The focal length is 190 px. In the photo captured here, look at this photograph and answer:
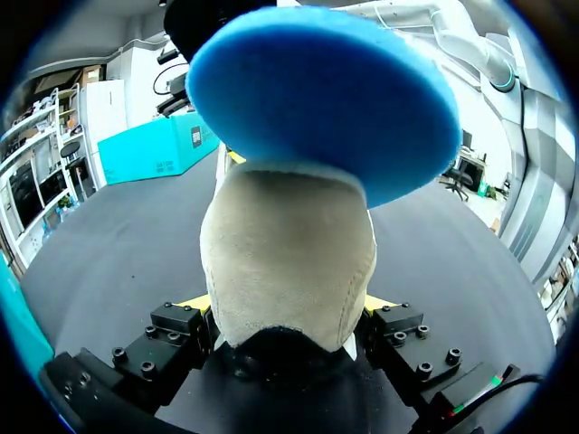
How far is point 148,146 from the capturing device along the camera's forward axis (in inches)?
12.88

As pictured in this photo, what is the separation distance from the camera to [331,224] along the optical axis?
0.182 ft

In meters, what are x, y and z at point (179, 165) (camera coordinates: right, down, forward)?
(-0.244, -0.126, 0.368)

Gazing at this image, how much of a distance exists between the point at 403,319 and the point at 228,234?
0.08 m

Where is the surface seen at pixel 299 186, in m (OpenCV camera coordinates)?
(0.004, -0.011, 0.057)

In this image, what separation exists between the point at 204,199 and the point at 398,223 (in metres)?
0.29

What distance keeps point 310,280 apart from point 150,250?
0.20m

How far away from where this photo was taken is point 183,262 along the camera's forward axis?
16.7 centimetres

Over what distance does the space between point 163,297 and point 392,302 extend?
0.19 metres

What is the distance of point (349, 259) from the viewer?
0.186 feet

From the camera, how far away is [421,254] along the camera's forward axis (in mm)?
178

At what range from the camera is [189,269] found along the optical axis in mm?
160

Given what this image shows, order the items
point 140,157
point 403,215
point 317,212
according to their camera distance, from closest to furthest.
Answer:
point 317,212, point 403,215, point 140,157

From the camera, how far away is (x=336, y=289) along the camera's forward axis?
57 mm

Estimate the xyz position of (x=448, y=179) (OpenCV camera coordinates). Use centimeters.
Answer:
(328.7, -86.8, 283.0)

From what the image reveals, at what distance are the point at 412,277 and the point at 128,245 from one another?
0.33 metres

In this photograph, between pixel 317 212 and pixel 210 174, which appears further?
pixel 210 174

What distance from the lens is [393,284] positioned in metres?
0.15

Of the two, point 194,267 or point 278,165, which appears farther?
point 194,267

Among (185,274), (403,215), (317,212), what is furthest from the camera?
(403,215)

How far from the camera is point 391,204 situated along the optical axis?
0.27 metres

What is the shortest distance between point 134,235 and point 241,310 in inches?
9.30

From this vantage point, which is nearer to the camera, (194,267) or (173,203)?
(194,267)
